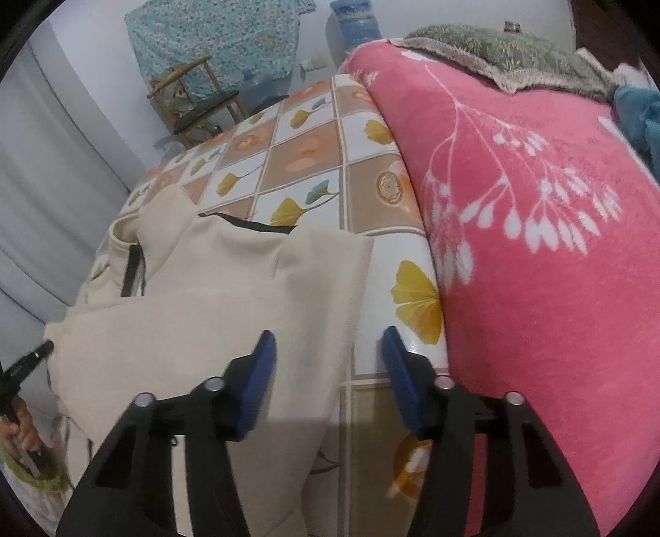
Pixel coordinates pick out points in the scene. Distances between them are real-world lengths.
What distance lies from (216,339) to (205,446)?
0.11 metres

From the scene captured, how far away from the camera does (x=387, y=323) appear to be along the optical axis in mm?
131

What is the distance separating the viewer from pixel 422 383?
81 mm

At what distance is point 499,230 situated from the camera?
116 millimetres

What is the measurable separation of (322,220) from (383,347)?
0.12 meters

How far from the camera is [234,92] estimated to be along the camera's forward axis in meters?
1.02

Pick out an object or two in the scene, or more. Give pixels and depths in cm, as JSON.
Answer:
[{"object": "pink blanket", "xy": [536, 248], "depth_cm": 10.0}]

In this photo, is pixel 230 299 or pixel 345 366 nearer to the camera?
pixel 345 366

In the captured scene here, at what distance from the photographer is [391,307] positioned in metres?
0.14

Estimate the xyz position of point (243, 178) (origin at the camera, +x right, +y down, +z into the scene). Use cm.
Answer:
(-10.5, -11.8, 29.0)

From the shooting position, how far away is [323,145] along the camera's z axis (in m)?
0.26

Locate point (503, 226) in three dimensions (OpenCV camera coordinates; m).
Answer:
(0.099, -0.026, 0.116)

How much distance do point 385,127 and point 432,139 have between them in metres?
0.08

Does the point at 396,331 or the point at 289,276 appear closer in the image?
the point at 396,331

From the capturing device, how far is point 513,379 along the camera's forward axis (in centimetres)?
8.3

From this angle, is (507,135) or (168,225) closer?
(507,135)

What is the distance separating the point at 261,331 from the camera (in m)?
0.14

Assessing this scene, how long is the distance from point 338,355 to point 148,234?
23.0cm
